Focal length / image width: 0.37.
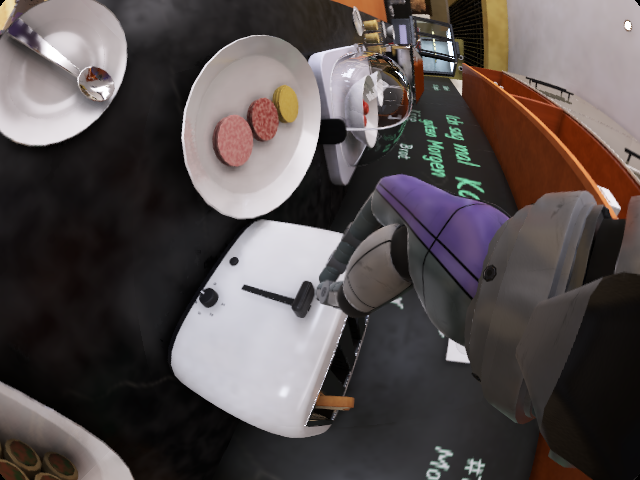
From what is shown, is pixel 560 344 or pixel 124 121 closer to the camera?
pixel 560 344

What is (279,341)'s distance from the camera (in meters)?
0.219

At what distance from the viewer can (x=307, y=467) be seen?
30.4 cm

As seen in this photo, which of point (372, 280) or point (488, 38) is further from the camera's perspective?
point (488, 38)

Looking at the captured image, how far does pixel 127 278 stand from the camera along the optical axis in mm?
190

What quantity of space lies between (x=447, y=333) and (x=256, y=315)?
0.216 meters

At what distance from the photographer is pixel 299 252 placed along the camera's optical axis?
0.965 ft

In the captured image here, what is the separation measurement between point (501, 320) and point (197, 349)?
10.89 inches

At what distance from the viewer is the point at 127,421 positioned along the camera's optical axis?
163 mm

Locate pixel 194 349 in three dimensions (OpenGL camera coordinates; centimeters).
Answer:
(-14.2, -12.4, -22.4)

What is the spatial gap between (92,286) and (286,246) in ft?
0.770

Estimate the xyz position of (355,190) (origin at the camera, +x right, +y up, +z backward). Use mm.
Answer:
(127, 177, -835)

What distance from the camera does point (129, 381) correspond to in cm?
18.0

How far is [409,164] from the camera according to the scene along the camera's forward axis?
0.895 meters

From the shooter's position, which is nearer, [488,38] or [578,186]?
[578,186]

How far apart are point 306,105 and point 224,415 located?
0.638m

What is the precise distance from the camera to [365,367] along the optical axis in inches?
17.03

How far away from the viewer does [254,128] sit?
0.318m

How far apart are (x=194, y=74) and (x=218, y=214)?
19.3 cm

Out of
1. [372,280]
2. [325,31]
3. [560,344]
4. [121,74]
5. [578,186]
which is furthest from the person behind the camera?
[325,31]

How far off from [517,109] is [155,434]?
4.105 ft

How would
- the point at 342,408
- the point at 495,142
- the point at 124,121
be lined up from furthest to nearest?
1. the point at 495,142
2. the point at 342,408
3. the point at 124,121

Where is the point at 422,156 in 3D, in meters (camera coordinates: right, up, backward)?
(0.443, 0.361, -0.924)
